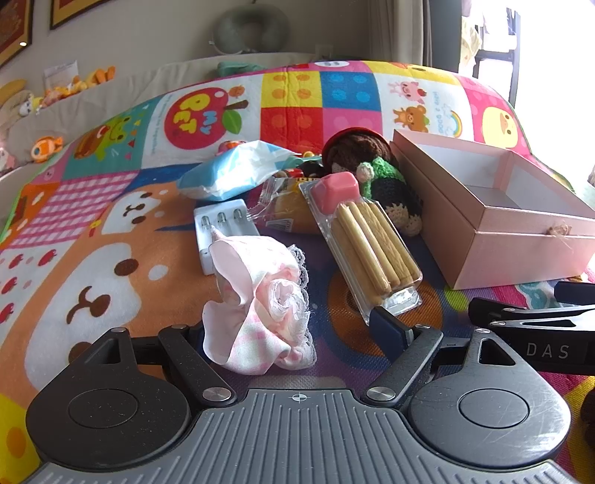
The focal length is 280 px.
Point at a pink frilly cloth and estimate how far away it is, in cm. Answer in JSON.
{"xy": [260, 317], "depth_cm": 10.3}
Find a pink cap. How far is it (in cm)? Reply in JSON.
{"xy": [336, 191], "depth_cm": 19.3}
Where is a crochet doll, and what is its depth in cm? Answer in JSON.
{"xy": [376, 178], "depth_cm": 22.2}
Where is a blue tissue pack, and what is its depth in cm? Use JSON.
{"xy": [231, 171], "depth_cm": 23.9}
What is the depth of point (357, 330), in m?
0.156
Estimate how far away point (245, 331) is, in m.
0.096
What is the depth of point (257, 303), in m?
0.104
